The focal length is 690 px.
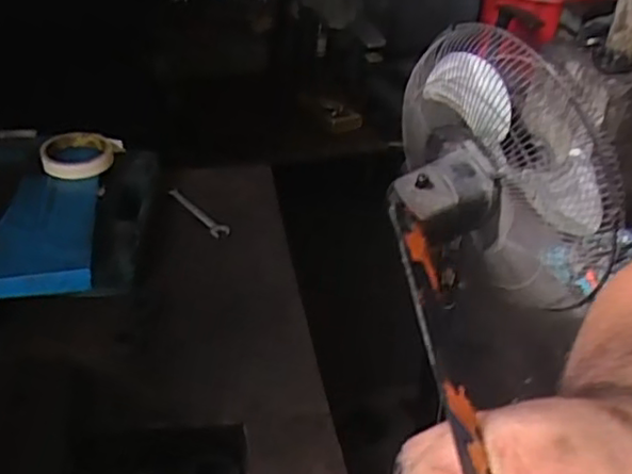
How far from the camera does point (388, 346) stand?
1.99m

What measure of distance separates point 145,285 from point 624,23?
5.662ft

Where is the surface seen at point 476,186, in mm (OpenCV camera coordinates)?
(249, -77, 1062)

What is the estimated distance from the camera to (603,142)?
6.920ft

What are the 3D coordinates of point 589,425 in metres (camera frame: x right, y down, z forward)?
(0.060, 0.042, 0.151)

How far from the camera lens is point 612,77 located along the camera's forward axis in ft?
6.57

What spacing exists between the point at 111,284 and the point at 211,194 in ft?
0.83

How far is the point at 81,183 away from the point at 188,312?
23.1 cm

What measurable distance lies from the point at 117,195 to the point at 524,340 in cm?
135.2

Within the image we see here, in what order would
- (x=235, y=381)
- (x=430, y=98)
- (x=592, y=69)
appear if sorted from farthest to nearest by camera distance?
(x=592, y=69), (x=430, y=98), (x=235, y=381)

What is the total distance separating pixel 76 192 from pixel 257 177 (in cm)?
30.9

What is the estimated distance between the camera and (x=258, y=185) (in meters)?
1.07

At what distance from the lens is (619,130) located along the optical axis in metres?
2.09

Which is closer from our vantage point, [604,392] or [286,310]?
[604,392]

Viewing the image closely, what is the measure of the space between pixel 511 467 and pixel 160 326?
28.14 inches

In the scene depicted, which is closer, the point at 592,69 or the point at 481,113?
the point at 481,113

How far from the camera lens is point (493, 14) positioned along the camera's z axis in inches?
97.79

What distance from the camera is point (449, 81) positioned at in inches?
44.88

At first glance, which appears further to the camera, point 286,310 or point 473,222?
point 473,222

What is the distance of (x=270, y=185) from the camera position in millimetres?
1093

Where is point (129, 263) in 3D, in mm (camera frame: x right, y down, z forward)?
(-226, 32, 836)

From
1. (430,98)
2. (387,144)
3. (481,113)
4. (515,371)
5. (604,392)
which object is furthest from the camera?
(387,144)

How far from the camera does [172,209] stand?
99.6 cm
